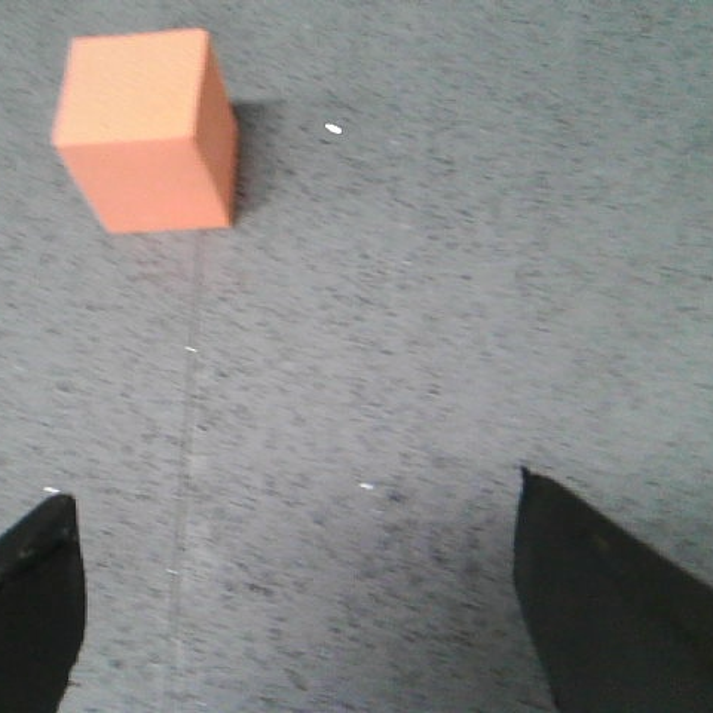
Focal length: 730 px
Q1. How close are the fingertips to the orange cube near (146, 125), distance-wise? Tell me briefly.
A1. Looks like 0.225 m.

